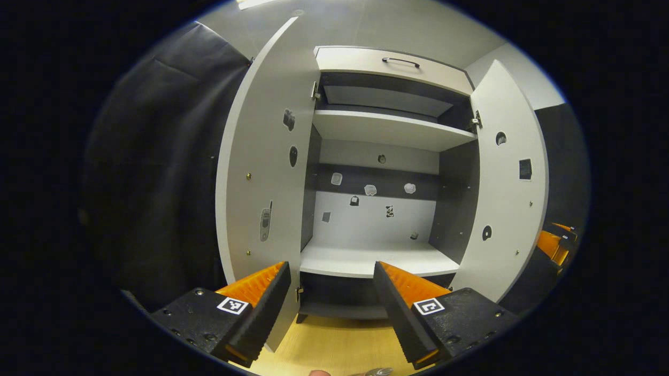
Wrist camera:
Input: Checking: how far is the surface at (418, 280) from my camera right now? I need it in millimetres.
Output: About 96 millimetres.
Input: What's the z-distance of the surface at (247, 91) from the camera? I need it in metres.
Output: About 0.132 metres.
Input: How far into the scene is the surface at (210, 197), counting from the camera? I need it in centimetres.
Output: About 59.9 centimetres.
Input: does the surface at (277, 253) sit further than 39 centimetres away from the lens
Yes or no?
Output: No.
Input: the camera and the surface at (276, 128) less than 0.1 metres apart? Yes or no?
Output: No.
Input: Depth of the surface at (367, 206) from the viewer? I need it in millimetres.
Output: About 646 millimetres.
